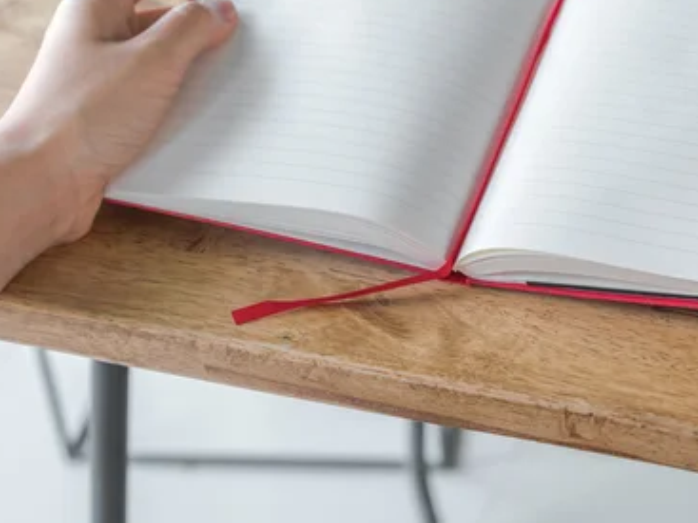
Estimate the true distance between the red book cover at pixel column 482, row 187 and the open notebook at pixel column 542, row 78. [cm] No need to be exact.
Roughly 6 cm.
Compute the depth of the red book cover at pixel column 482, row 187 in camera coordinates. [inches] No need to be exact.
It's 29 in away.
